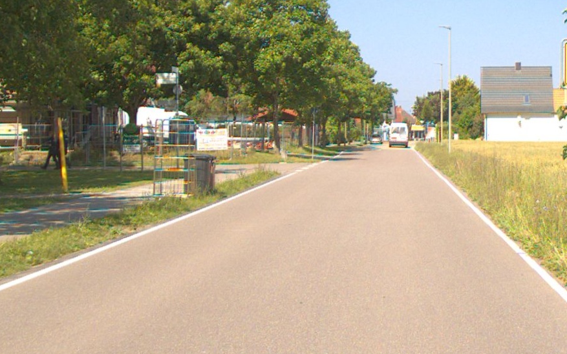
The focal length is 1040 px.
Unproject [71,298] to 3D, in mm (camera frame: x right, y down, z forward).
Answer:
(-1958, 1077, 10138)

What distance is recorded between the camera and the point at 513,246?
565 inches

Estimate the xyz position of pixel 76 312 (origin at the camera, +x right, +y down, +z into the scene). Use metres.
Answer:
(-1.74, 1.10, 9.27)

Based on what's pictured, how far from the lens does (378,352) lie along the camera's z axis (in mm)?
7385

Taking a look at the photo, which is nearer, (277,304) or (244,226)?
(277,304)

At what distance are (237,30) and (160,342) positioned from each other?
46779 mm

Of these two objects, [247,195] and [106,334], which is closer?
[106,334]

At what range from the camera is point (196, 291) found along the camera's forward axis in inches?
413

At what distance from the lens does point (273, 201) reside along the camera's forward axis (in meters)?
24.0

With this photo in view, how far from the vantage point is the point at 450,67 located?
222 feet

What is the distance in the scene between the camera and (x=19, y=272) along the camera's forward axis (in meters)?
12.2

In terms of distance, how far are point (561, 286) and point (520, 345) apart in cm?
314

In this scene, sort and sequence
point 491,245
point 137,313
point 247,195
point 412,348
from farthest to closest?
point 247,195
point 491,245
point 137,313
point 412,348

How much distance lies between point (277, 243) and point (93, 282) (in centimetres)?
414

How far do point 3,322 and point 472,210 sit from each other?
1364 cm

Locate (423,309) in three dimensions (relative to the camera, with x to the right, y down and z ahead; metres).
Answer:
(1.23, 1.12, 9.22)

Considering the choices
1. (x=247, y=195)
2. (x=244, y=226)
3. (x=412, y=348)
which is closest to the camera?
(x=412, y=348)

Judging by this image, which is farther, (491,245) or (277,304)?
(491,245)

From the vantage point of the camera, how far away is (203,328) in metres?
8.43

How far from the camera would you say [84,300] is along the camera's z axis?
32.8 ft

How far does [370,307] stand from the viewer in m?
9.40

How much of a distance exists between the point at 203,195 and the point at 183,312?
15.2m

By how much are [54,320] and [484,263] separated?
5.58m
